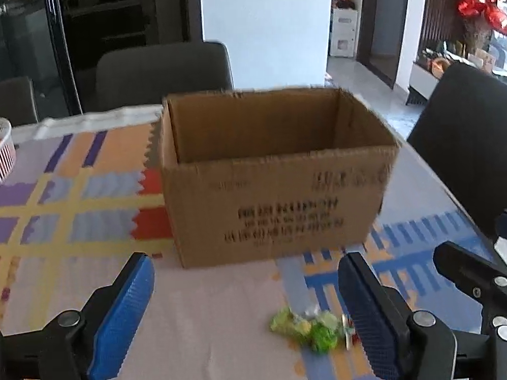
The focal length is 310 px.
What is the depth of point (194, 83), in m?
0.785
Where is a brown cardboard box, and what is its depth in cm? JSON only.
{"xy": [276, 173], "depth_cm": 27.1}
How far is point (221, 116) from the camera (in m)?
0.388
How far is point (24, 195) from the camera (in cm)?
45.1
